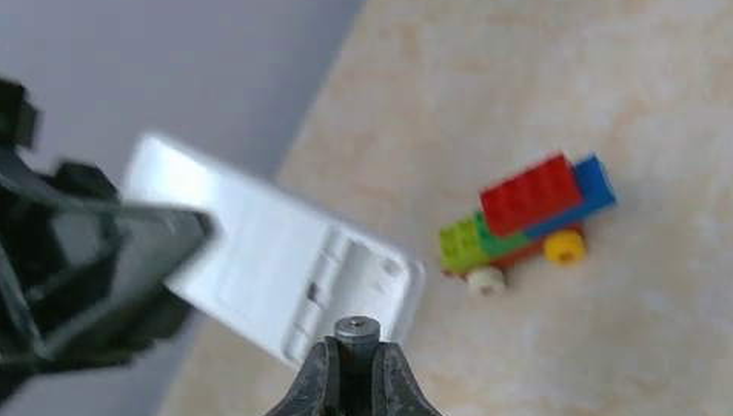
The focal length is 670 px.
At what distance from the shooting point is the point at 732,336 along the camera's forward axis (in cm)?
38.7

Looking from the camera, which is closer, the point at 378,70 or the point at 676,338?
the point at 676,338

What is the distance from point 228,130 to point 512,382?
1.454ft

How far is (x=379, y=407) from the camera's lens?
0.103 m

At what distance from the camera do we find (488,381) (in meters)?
0.475

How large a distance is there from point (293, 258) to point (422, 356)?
0.318m

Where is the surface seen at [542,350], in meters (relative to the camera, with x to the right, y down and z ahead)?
(0.124, 0.100, 0.459)

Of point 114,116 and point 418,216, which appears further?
point 114,116

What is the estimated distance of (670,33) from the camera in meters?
0.507

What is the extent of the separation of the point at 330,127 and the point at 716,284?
43.0 centimetres

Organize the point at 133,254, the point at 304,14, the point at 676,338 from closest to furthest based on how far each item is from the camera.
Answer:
the point at 133,254 < the point at 676,338 < the point at 304,14

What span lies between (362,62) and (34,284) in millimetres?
527

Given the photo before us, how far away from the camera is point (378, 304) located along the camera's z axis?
0.707 ft

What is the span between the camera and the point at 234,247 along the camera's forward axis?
23.9 cm

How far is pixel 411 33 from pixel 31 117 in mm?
446

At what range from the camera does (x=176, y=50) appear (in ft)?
2.300

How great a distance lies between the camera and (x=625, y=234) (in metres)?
0.459

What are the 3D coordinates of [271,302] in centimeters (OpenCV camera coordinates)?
(-3.2, 3.3, 22.8)

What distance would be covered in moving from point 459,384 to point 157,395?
16.44 inches

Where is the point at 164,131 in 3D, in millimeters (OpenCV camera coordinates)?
(-211, -78, 708)

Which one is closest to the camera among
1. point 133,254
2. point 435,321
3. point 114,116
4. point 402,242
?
point 133,254

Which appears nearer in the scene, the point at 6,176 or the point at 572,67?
the point at 6,176

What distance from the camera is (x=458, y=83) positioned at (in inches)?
24.75
